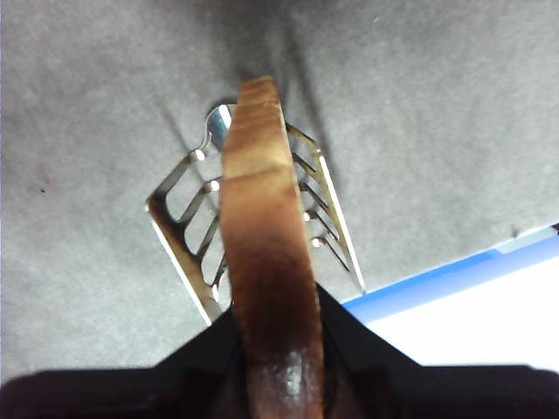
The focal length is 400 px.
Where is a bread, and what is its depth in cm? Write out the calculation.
Position in the image: (276, 312)
Opposite edges: (226, 258), (307, 245)
Size in pixels = √((307 - 226)² + (258 - 245)²) = 82 px
Actual size ≈ 1.7 cm
Depth = focal length · actual size / size in pixels = 400 · 1.7 / 82 = 8.3 cm
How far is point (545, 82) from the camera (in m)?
0.22
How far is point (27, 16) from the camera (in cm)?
18.2
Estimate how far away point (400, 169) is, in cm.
23.0
